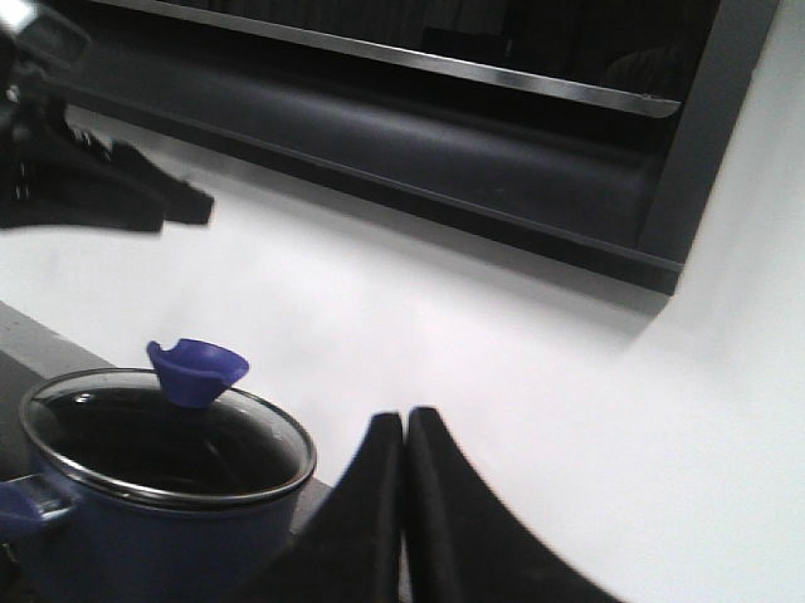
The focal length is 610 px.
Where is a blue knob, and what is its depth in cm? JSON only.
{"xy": [196, 369], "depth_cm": 38.6}
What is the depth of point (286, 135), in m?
0.613
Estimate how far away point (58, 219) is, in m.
0.308
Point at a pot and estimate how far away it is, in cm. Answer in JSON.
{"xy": [151, 540], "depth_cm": 31.0}
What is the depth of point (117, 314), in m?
0.786
